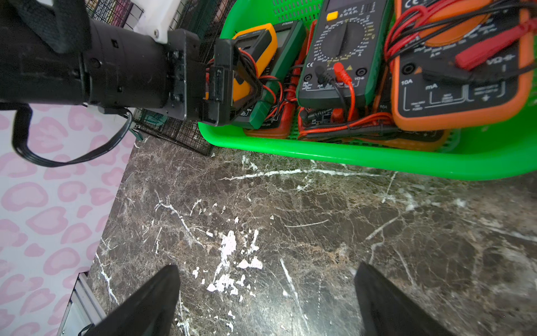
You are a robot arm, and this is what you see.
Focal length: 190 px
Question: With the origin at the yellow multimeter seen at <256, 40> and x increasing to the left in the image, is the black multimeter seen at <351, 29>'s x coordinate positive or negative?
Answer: negative

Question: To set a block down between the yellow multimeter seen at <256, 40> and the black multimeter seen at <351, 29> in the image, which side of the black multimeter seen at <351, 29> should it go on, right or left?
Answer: left

